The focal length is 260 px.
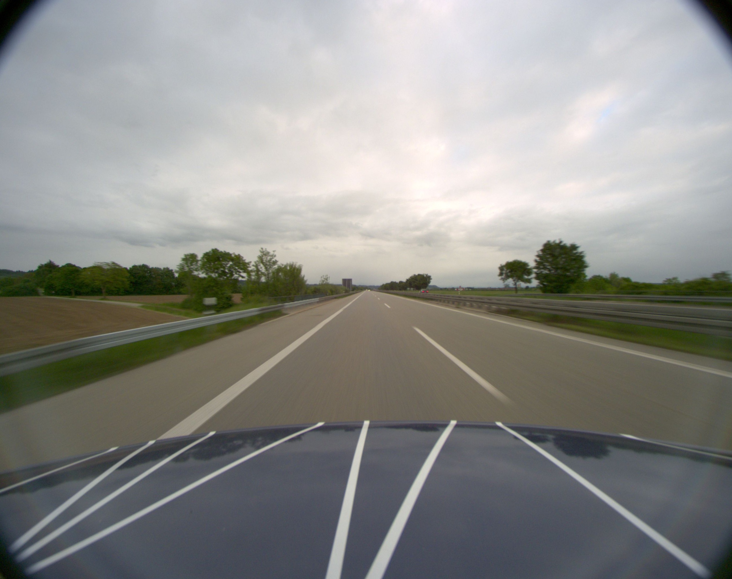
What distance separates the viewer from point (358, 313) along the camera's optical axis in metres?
17.3

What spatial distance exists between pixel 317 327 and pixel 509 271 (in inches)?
1965

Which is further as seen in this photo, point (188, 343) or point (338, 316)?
point (338, 316)

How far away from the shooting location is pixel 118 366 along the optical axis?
5467mm

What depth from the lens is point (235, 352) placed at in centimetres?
722

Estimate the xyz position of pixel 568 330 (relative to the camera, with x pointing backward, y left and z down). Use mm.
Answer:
(-8703, -6808, 1287)

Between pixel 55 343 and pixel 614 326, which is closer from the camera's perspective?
pixel 614 326

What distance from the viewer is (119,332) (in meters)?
22.9

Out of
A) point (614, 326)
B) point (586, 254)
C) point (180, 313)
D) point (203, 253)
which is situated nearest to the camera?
point (614, 326)

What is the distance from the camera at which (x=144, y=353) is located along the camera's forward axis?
6.31m

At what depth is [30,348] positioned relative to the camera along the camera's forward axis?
17.2 meters

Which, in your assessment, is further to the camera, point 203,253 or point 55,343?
point 203,253

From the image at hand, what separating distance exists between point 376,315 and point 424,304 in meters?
10.3

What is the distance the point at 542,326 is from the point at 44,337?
34.1m

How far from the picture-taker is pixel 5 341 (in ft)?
61.9

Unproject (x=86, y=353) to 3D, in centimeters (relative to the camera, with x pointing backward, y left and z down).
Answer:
(-508, 555, 121)

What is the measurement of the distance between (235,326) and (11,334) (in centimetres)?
2669

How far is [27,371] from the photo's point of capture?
4181 millimetres

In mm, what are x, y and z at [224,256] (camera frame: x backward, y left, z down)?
(-53456, 29758, -7511)

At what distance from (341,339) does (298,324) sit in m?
4.75

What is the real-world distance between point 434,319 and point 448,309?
5.50m

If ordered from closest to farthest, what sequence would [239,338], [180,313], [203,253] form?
[239,338] < [180,313] < [203,253]

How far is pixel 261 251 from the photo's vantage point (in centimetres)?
4322
